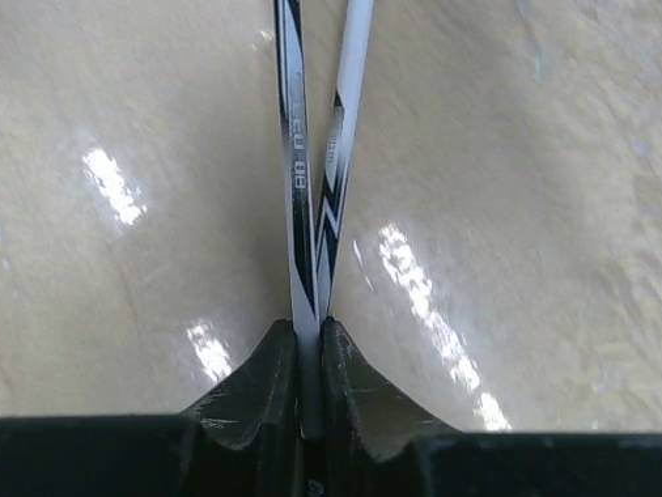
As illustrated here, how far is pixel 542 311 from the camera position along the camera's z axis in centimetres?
15.4

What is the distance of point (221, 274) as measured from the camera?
0.492 ft

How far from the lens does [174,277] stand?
0.149m

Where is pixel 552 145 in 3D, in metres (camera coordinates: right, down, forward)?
(0.064, -0.030, 0.152)

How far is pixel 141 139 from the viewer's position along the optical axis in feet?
0.485

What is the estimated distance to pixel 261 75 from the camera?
14.9cm

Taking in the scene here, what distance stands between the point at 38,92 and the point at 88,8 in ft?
0.091

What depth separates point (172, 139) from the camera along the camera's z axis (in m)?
0.148

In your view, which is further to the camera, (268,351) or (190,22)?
(190,22)

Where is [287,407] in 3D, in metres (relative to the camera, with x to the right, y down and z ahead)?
(-0.007, 0.026, 0.083)

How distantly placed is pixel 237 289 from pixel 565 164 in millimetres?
103

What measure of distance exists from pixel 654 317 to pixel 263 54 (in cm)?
13.9

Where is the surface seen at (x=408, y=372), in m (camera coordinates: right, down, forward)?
(0.023, 0.037, 0.153)

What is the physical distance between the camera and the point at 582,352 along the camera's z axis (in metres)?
0.155

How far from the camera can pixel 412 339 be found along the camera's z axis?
0.153 metres

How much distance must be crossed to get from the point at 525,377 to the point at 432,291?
3.9 centimetres

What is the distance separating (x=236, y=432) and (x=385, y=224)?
93mm

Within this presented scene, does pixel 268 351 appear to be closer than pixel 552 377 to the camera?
Yes

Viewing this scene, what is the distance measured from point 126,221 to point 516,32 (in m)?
0.125

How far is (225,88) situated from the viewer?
14.8cm

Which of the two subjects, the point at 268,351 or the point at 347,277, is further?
the point at 347,277
